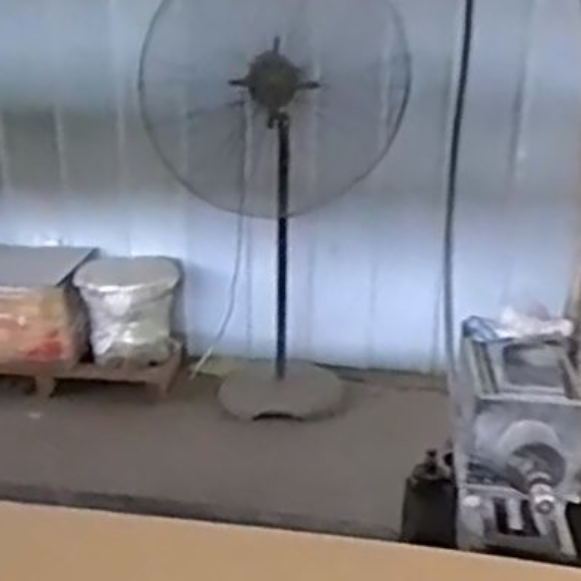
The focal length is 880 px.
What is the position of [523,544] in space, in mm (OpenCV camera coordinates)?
(306, 335, 1161)

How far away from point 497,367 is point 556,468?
17.0 centimetres

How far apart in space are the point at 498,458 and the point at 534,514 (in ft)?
0.298

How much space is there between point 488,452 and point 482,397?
0.257 ft

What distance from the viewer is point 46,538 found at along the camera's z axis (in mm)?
1016

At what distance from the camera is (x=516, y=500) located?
3.962 ft

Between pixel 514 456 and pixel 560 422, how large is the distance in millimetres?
72

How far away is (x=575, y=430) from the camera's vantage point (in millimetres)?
1115

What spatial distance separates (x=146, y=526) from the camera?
107.7 centimetres

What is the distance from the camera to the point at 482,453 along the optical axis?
1170 millimetres

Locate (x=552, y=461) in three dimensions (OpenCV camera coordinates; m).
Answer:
(0.311, 0.205, 1.064)

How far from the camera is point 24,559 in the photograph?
3.126 feet

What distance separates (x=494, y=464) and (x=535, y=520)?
9.5 centimetres

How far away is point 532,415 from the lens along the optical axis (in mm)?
1131

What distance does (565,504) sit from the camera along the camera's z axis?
1213 millimetres

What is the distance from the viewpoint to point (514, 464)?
3.581 feet

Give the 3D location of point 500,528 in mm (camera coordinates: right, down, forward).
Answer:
(279, 318, 1179)
